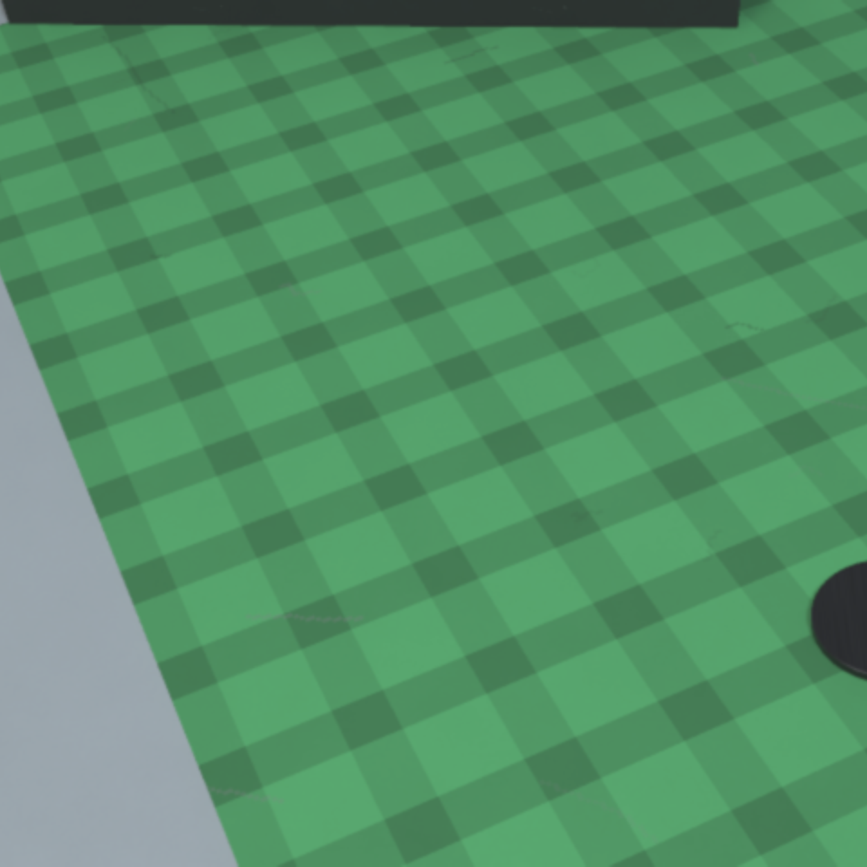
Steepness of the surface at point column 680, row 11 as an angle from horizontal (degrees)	90
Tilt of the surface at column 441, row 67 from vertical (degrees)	90
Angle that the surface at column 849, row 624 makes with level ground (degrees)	0
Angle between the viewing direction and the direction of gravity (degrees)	47
